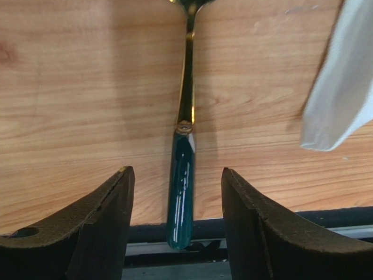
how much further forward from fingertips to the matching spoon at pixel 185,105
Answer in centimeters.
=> 2.2cm or so.
